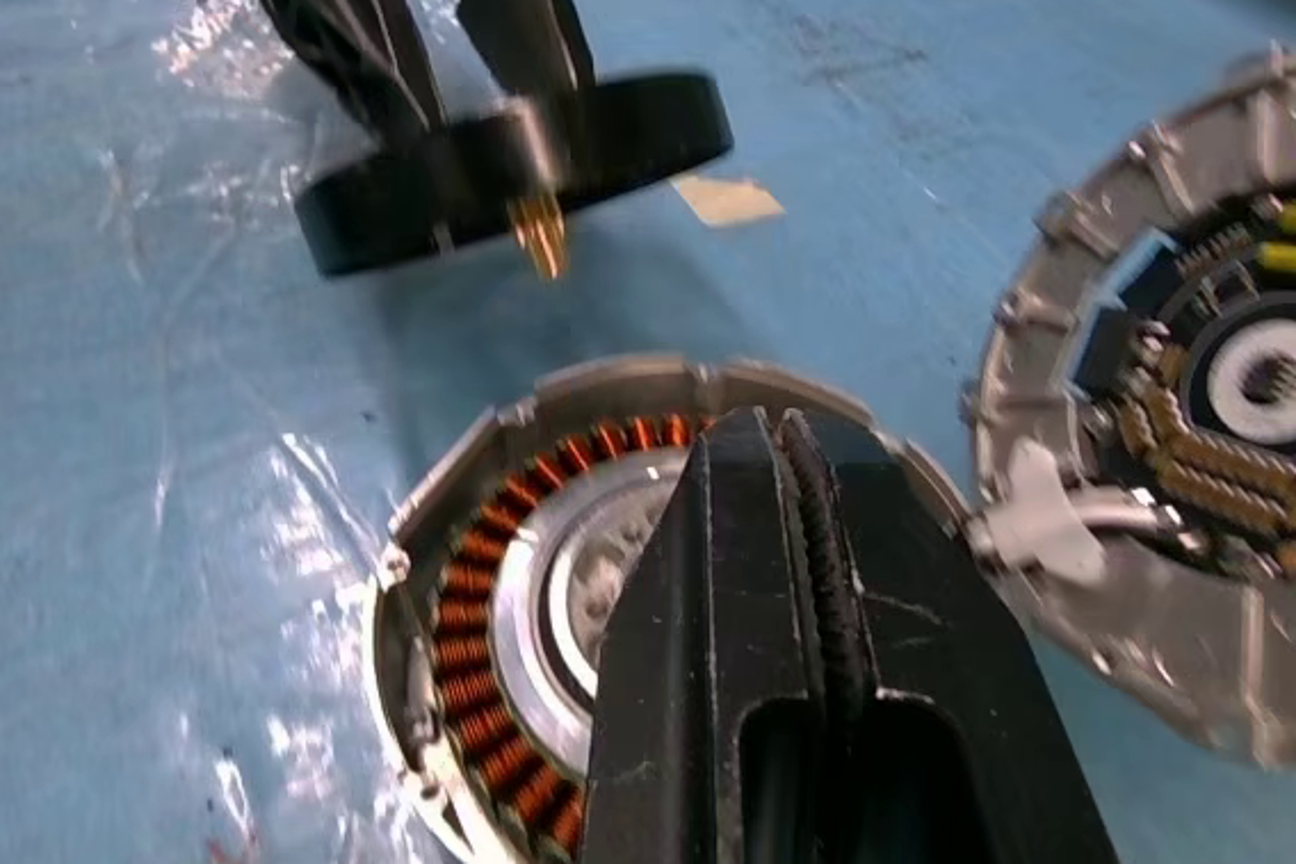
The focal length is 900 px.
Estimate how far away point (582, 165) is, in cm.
15.8
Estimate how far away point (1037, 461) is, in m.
0.14
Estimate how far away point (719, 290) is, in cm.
23.8
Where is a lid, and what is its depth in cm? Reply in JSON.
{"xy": [1189, 400], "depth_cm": 12.9}
